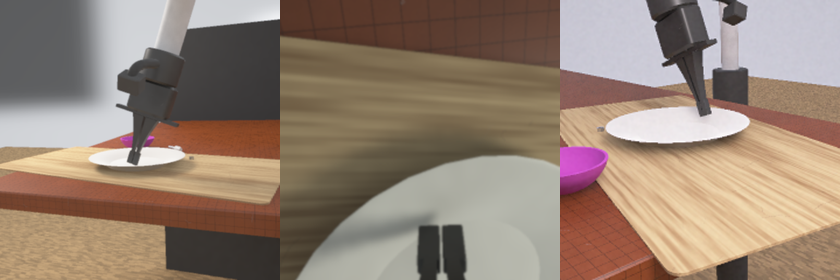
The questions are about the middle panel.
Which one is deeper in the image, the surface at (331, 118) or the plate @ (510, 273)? The plate @ (510, 273), I'd say.
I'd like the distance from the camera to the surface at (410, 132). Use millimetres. Estimated at 149 millimetres.
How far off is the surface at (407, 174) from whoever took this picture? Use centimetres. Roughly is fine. It's 15 centimetres away.
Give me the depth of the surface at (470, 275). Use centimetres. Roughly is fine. Approximately 18 centimetres.
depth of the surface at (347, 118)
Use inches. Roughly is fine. Close to 5 inches.
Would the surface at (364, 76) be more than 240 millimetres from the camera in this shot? no
